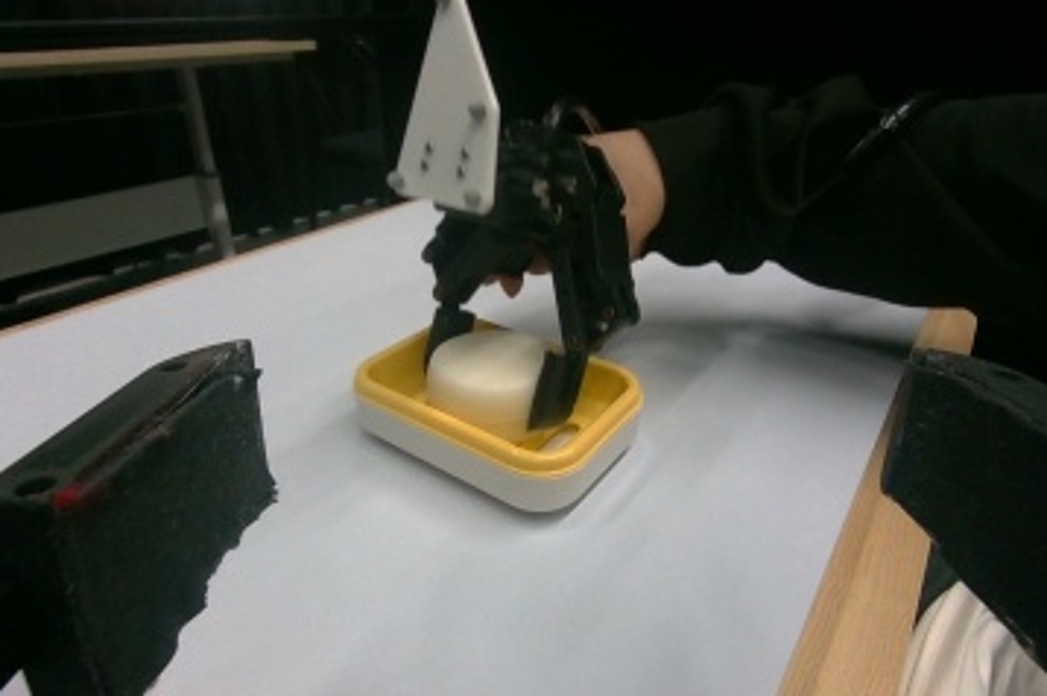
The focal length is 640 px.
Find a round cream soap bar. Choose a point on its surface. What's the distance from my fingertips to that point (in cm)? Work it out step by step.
Where the fingertips would meet: pixel (569, 387), depth ≈ 11.4 cm
Round cream soap bar: pixel (486, 364), depth ≈ 30.4 cm
Ahead = object depth - fingertip depth = 30.4 - 11.4 = 19.0 cm
Right of the fingertips ≈ -2.3 cm
Down from the fingertips ≈ 0.1 cm
Total distance = √(ahead² + right² + down²) = √(19.0² + (-2.3)² + 0.1²) = 19.1 cm
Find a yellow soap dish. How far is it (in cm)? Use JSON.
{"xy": [542, 469], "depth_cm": 26.3}
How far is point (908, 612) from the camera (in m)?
0.24
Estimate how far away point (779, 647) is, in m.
0.23
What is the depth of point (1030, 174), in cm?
29.9
